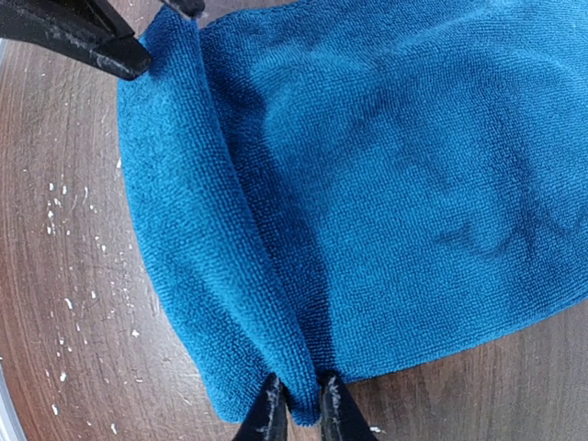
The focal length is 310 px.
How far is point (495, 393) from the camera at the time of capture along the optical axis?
0.295 feet

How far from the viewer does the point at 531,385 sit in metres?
0.087

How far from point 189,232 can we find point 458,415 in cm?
11.7

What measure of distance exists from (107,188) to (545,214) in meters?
0.174

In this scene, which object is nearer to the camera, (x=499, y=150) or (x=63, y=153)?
(x=499, y=150)

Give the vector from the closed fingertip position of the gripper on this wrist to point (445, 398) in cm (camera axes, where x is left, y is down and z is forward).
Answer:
(-5.3, 1.2, 0.1)

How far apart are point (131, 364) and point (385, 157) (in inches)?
5.23

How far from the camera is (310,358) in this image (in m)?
0.085

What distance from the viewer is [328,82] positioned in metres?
0.093

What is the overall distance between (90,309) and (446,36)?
186mm

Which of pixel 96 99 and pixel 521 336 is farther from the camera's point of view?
pixel 96 99

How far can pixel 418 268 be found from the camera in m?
0.089

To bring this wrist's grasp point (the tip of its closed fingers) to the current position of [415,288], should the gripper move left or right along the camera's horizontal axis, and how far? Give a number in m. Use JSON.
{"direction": "right", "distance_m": 0.034}

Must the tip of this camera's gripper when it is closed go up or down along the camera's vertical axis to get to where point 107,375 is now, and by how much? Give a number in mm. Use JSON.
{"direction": "down", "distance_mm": 20}

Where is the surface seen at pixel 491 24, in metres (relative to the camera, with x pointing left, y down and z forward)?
(-0.071, -0.072, 0.084)

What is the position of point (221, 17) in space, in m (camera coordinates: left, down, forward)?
(0.030, -0.079, 0.102)

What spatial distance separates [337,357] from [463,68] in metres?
0.104

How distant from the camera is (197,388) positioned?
0.357 feet

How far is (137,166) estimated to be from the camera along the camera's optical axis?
93 mm

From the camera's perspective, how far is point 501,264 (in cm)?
8.4

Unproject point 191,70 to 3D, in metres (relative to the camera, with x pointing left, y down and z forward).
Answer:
(0.033, -0.046, 0.085)

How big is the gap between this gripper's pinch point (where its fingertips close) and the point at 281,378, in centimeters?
1.4

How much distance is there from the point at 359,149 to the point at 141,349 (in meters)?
0.118

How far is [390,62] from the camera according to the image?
0.298 feet
